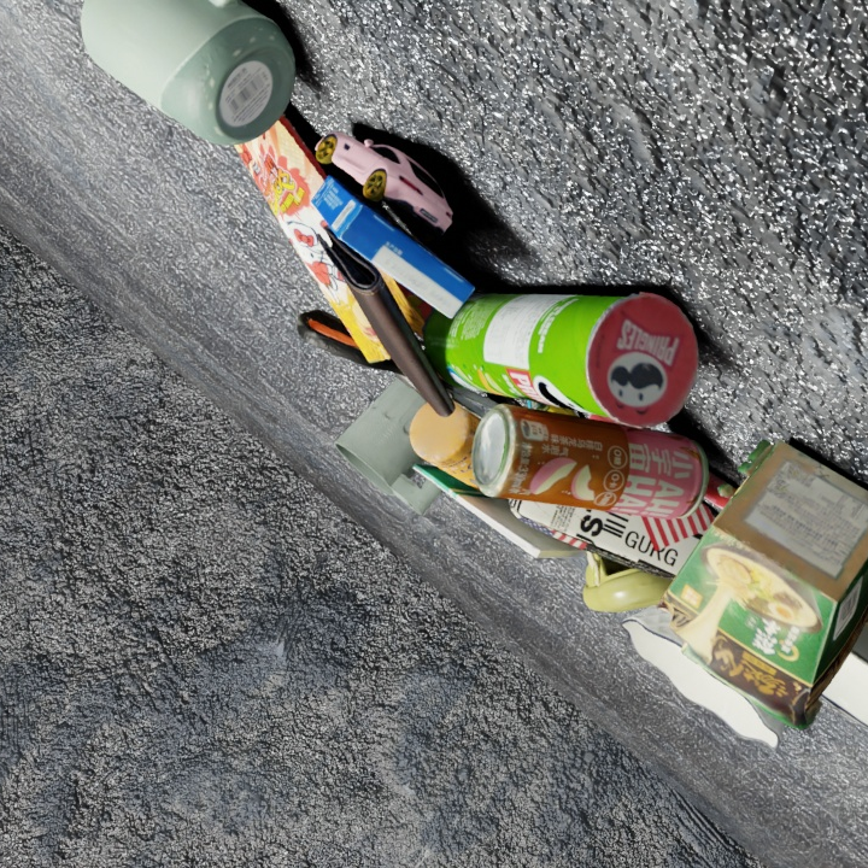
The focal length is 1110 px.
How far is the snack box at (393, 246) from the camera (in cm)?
71.3
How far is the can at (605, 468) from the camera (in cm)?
70.5
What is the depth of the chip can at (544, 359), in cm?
68.6
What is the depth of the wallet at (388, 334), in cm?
75.5
